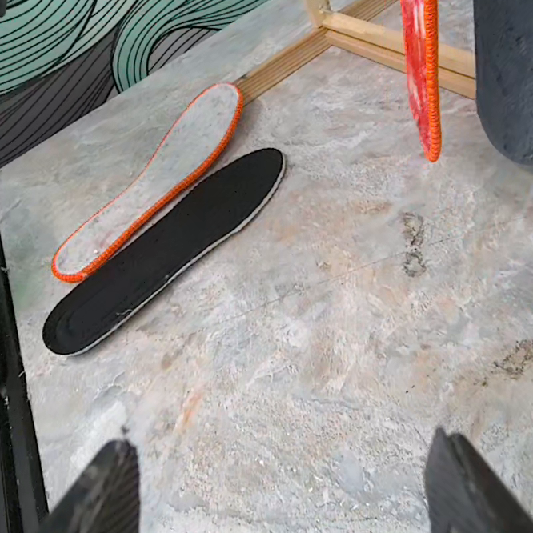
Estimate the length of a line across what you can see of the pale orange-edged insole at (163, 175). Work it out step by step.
Physical size ≈ 24.9 cm
Opposite edges: (67, 281), (239, 93)
Size in the image = √((239 - 67)² + (281 - 93)²) = 255 px
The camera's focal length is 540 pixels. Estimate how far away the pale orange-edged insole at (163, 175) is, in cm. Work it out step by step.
Distance from the camera = focal length · physical size / size in the image = 540 · 24.9 / 255 = 52.7 cm
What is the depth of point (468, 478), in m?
0.088
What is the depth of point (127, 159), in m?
0.604
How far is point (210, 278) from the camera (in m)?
0.419
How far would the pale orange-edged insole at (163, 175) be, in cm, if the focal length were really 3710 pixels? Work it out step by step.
Distance from the camera = focal length · physical size / size in the image = 3710 · 24.9 / 255 = 362.3 cm
